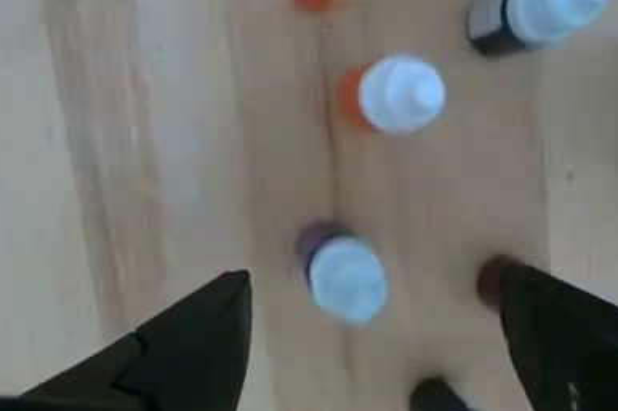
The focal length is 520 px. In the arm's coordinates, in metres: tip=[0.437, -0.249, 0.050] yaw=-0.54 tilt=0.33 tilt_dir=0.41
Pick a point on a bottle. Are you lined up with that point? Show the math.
Bottle: pixel (524, 18)
Spot straight below the gripper: (361, 269)
Gap right in the image ≈ 0.042 m
Gap up in the image ≈ 0.059 m
Image right, in the arm's axes = (cos(yaw), sin(yaw)) = (cos(-0.54), sin(-0.54)) = (0.858, -0.514)
Image up, in the arm's axes = (-sin(yaw), cos(yaw)) = (0.514, 0.858)
Move = gap right * image right + gap up * image up = 0.042 * (0.858, -0.514) + 0.059 * (0.514, 0.858) = (0.066, 0.029) m
Target = tip + move = (0.437, -0.249) + (0.066, 0.029) = (0.503, -0.220) m
Distance to move = sqrt(0.066^2 + 0.029^2) = 0.072 m
Lined up (within 0.02 m)? 0.072 >= 0.02, so no
